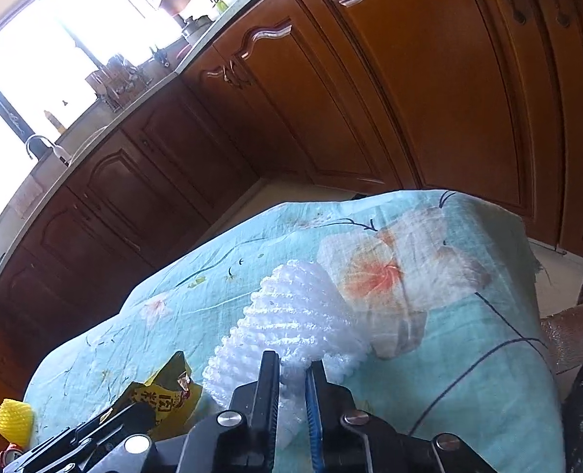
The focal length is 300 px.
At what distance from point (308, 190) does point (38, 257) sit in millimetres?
1259

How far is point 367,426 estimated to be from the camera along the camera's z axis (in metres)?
0.069

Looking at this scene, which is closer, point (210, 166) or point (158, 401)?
point (158, 401)

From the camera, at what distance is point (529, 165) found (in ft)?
1.447

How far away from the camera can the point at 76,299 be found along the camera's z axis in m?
1.155

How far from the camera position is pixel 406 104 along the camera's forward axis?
587mm

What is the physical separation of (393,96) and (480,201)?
495 millimetres

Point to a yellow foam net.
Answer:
(15,417)

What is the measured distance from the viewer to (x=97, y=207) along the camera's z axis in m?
1.158

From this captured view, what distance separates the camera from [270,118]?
3.374 feet

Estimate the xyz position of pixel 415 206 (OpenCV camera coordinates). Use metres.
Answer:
(0.083, -0.022, 0.192)

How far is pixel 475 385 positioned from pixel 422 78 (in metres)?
0.581

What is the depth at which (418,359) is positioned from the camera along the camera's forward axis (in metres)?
0.121

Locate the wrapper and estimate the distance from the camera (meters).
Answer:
[169,397], 0.164 meters

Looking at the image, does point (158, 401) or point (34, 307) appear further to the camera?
point (34, 307)

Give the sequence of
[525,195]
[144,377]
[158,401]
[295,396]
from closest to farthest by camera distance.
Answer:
[295,396], [158,401], [144,377], [525,195]

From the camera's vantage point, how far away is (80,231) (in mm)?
1130

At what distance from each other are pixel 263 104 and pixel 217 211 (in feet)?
2.116

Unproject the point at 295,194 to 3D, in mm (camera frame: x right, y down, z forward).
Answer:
(19, -178, 1265)
